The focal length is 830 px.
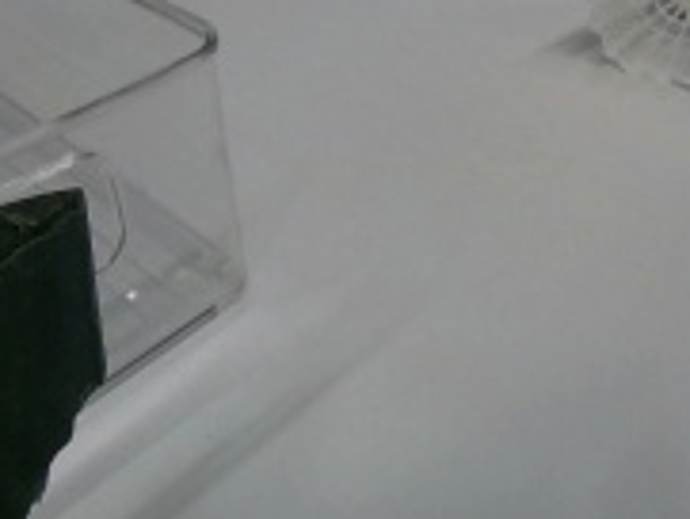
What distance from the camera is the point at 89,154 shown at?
171mm

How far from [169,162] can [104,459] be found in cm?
7.0

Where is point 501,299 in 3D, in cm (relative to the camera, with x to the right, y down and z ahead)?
(4.4, 1.1, 23.1)

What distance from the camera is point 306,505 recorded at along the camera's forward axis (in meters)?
0.19

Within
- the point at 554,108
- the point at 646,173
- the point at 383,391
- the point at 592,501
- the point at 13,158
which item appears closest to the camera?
the point at 13,158

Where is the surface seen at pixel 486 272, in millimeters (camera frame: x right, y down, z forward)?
(41, 4, 238)

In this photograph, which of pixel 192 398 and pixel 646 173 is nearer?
pixel 192 398

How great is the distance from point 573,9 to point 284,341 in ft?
0.72

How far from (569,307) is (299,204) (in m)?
0.09

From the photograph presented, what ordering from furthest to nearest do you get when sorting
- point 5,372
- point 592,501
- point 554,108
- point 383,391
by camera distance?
point 554,108 > point 383,391 > point 592,501 > point 5,372

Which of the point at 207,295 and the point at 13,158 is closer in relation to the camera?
the point at 13,158

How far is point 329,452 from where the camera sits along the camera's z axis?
0.20 meters

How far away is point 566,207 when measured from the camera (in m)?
0.26

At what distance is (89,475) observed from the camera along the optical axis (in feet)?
0.65

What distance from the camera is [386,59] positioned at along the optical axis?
0.33 metres

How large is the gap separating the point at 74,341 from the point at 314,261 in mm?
158

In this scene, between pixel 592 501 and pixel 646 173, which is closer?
pixel 592 501

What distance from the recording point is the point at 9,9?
0.26 meters

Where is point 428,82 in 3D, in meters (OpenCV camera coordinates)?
(0.032, -0.068, 0.314)

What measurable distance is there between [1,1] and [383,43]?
0.14 m

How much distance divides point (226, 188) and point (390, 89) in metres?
0.12

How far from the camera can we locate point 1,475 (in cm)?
7.7

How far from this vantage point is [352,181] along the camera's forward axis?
27.0 centimetres
